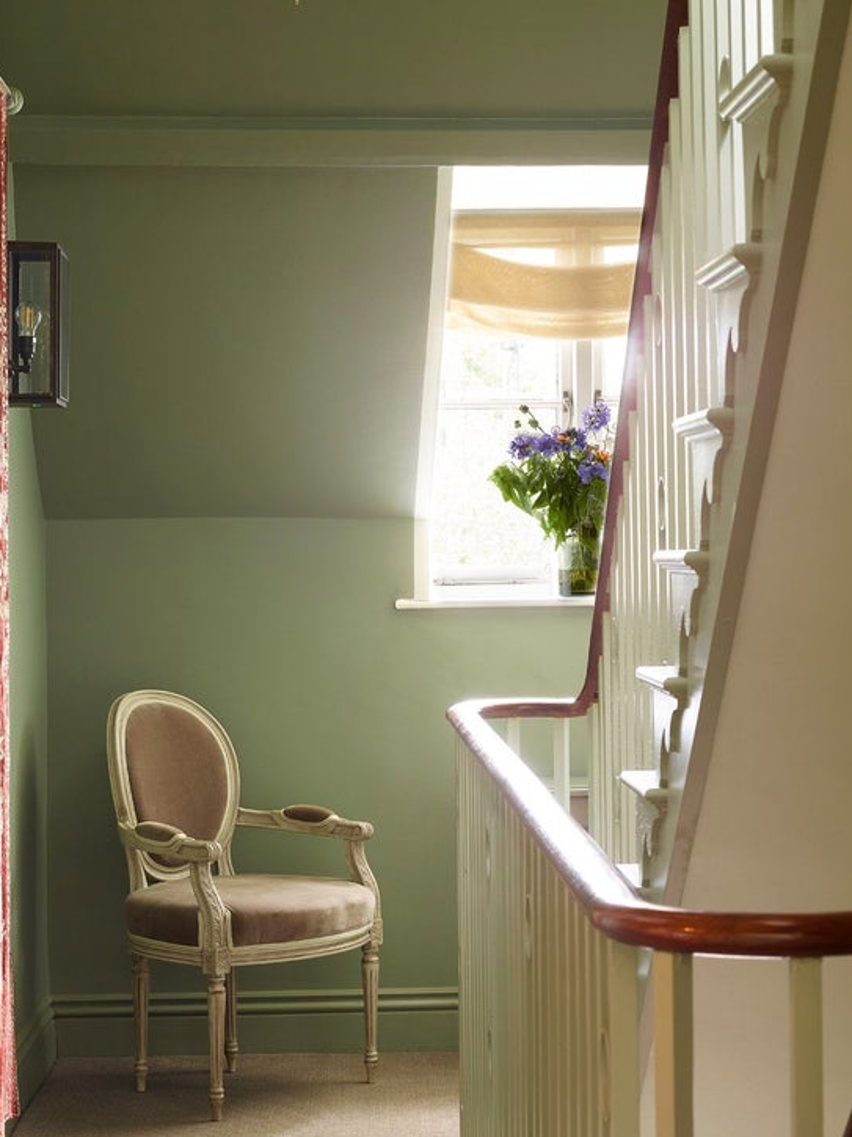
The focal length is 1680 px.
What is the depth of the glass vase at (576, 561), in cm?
516.4
